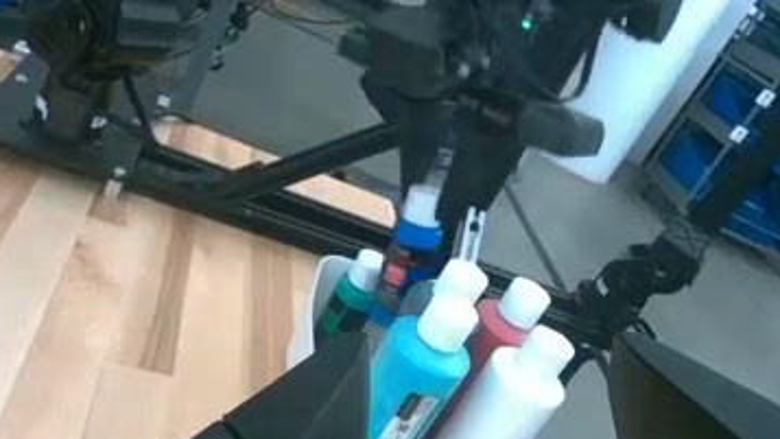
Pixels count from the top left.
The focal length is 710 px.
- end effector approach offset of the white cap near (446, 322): 25 centimetres
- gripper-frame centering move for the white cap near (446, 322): 1 centimetre left, then 12 centimetres down
